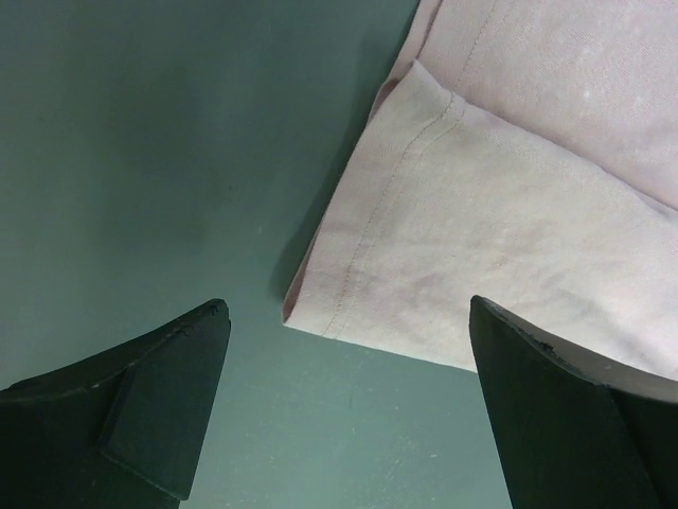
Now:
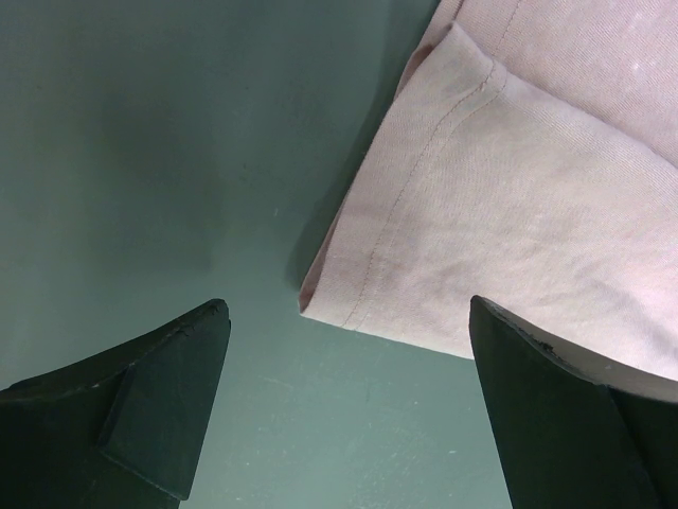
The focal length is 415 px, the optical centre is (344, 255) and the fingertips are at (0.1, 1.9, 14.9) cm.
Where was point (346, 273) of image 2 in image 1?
[325, 285]
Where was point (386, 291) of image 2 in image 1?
[363, 301]
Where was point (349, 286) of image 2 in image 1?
[328, 298]
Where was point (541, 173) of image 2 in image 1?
[504, 191]
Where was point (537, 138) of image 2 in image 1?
[497, 160]
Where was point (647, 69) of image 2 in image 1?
[598, 97]
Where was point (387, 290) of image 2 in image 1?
[364, 300]
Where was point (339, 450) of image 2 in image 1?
[325, 455]
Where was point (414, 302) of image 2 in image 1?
[390, 312]
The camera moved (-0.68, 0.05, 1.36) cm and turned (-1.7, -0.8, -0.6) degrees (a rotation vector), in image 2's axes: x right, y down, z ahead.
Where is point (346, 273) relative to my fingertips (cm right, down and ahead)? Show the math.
Match in image 1: (325, 285)
Lens distortion: small
Without the rotation = (325, 285) rotated by (1.7, 0.8, 0.6) degrees = (331, 272)
Disparity in x = 331 - 346 = -15 px
Pixels from centre = 331 - 344 = -13 px
Depth = (focal length · move right - pixels from centre · move ahead) / disparity = (415 · (-0.68) - (-13) · 1.36) / (-15) = (-282.2 - (-17.68)) / (-15) = -264.52 / (-15) = 17.6 cm
Right of the camera = (x - centre x) · depth / focal length = (346 - 344) · 17.6 / 415 = 0.1 cm
Down from the camera = (y - centre y) · depth / focal length = (273 - 255) · 17.6 / 415 = 0.8 cm
Offset = (right, down, depth) - fingertips = (0.1, 0.8, 17.6) - (0.1, 1.9, 14.9) = (0.0, -1.1, 2.7) cm
Between the fingers? no
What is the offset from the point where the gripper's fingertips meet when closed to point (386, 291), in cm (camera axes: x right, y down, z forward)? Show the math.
Match in image 1: (363, 301)
Lens distortion: small
Without the rotation = (363, 301) rotated by (1.7, 0.8, 0.6) degrees = (368, 289)
Disparity in x = 368 - 386 = -18 px
Pixels from centre = 368 - 344 = 24 px
Depth = (focal length · move right - pixels from centre · move ahead) / disparity = (415 · (-0.68) - 24 · 1.36) / (-18) = (-282.2 - 32.64) / (-18) = -314.84 / (-18) = 17.5 cm
Right of the camera = (x - centre x) · depth / focal length = (386 - 344) · 17.5 / 415 = 1.8 cm
Down from the camera = (y - centre y) · depth / focal length = (291 - 255) · 17.5 / 415 = 1.5 cm
Offset = (right, down, depth) - fingertips = (1.8, 1.5, 17.5) - (0.1, 1.9, 14.9) = (1.7, -0.4, 2.6) cm
Between the fingers? no
